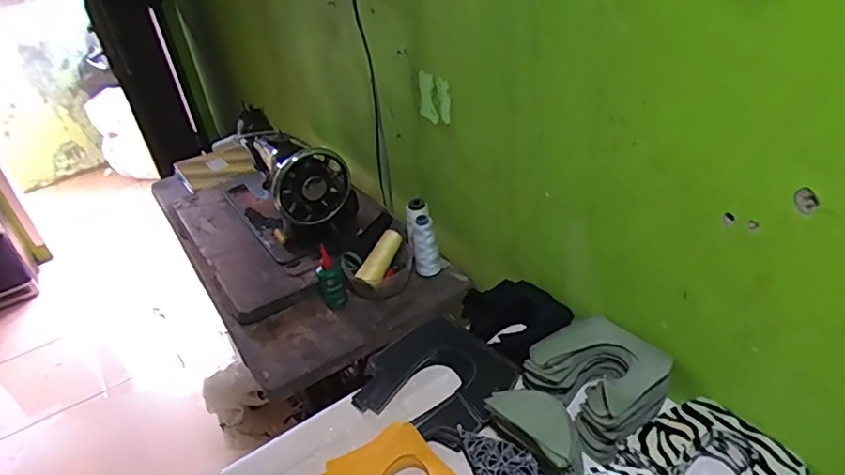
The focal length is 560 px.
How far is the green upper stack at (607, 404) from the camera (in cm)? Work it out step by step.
Endpoints: (555, 332), (646, 423)
Real size ≈ 16.5 cm
Size in pixels = √((646 − 555)² + (423 − 332)²) = 129 px
Distance = focal length × real size ÷ size in pixels = 560 × 16.5 ÷ 129 = 71.6 cm
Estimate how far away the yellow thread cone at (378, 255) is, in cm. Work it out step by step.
Endpoints: (397, 231), (362, 282)
Real size ≈ 10.6 cm
Size in pixels = √((397 − 362)² + (282 − 231)²) = 62 px
Distance = focal length × real size ÷ size in pixels = 560 × 10.6 ÷ 62 = 95.7 cm
